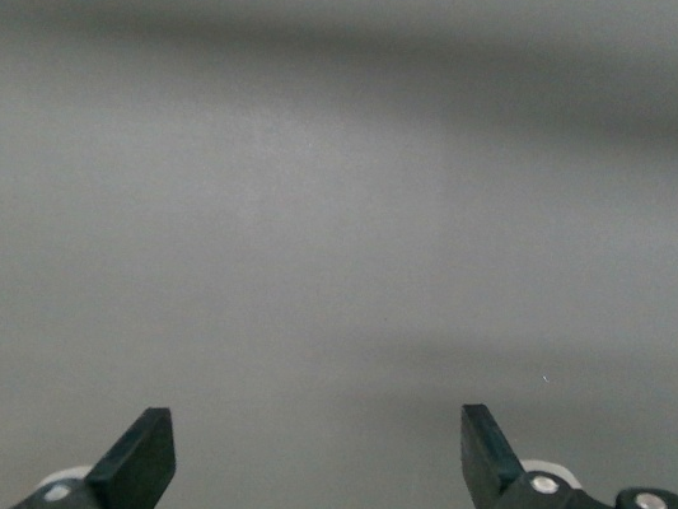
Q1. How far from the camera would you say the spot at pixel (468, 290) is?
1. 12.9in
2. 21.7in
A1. 2

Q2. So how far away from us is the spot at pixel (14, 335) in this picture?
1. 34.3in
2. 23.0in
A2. 2

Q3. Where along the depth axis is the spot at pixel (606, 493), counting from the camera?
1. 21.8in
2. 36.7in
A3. 1

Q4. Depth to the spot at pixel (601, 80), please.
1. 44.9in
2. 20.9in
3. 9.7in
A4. 2

